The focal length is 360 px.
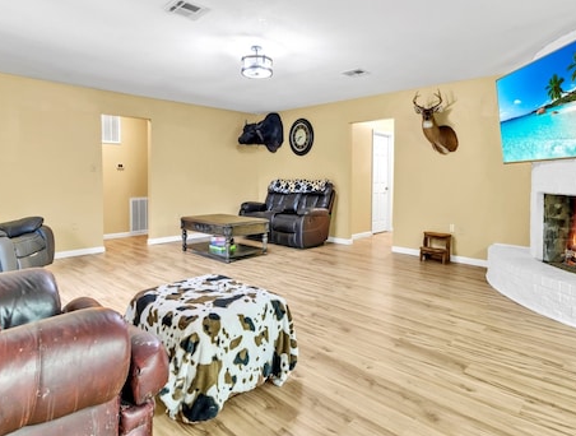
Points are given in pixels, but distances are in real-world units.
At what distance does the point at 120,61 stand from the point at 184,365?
3.66 m

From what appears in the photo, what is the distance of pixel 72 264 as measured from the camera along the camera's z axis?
4961 mm

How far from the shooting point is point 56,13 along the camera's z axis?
2868mm

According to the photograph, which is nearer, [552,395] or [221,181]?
[552,395]

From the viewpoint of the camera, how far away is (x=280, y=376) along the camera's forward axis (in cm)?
212

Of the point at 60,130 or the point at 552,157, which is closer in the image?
the point at 552,157

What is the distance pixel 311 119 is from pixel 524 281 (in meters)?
4.61

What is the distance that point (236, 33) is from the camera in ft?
10.6

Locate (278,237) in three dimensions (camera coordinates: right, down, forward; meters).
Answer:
(-0.15, 0.31, 6.20)

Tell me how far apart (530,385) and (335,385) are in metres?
1.11

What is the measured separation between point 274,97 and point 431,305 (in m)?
4.15

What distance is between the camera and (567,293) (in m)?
2.92

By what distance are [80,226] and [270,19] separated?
14.2 feet

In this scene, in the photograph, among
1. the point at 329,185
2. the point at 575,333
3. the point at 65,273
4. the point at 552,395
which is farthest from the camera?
the point at 329,185

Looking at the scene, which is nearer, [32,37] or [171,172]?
[32,37]

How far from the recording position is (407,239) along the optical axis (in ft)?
18.5

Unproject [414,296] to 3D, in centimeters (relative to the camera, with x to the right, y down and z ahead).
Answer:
(127, 77, 364)

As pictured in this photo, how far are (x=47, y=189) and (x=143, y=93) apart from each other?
1999 mm

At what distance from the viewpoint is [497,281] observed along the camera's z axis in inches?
151

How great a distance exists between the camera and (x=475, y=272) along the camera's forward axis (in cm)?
452

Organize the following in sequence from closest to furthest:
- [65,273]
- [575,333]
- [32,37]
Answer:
[575,333], [32,37], [65,273]

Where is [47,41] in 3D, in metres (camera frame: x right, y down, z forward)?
(-2.31, -1.72, 3.47)

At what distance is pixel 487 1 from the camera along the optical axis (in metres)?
2.58
